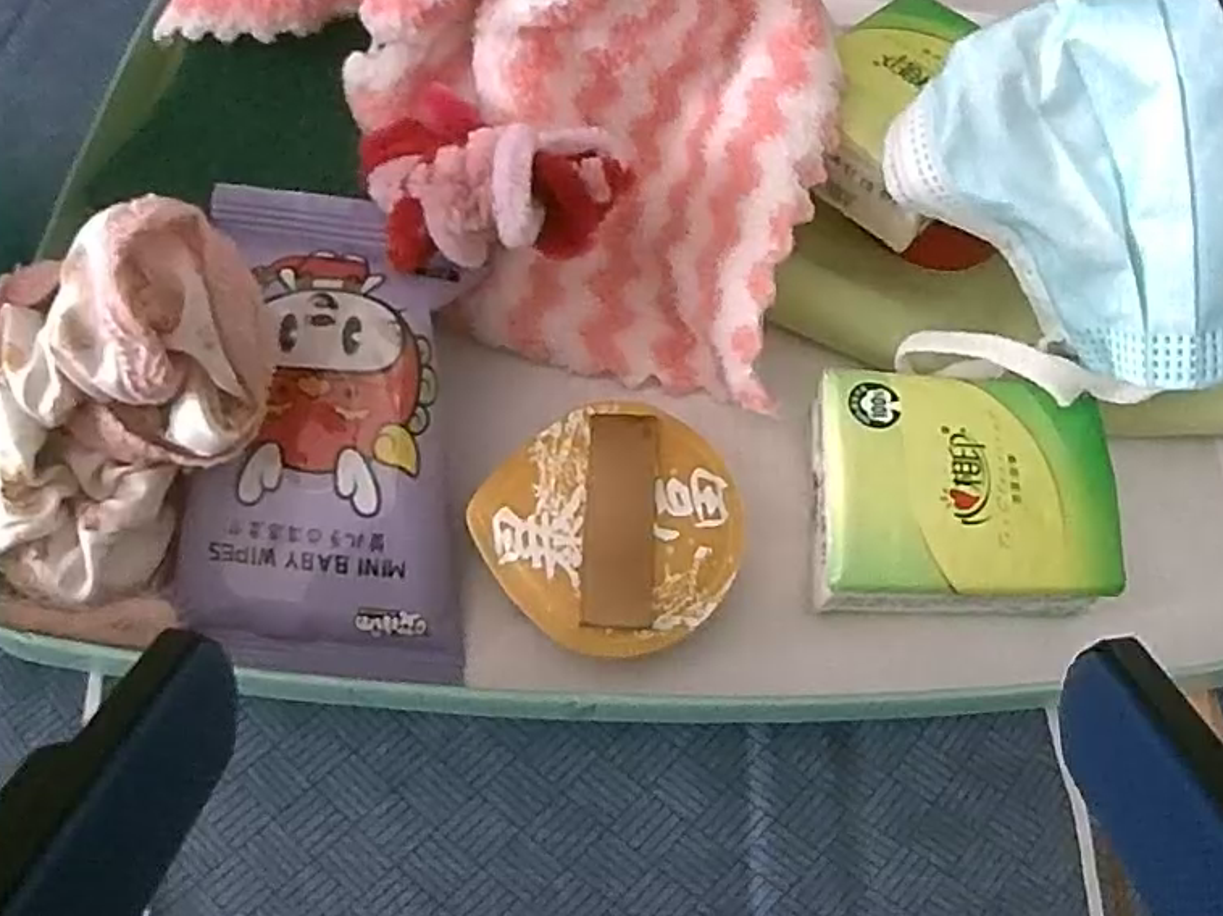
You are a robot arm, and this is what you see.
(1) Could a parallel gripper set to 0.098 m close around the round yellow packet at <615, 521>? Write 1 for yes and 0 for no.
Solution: 1
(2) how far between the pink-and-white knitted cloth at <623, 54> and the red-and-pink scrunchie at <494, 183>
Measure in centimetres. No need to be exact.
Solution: 5
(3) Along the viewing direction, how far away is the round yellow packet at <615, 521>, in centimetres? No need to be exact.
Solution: 19
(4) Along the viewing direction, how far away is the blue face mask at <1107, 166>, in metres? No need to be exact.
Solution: 0.18
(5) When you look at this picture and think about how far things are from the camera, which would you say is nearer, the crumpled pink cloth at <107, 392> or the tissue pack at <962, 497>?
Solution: crumpled pink cloth
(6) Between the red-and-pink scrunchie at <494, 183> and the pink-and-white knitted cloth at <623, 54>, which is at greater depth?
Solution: pink-and-white knitted cloth
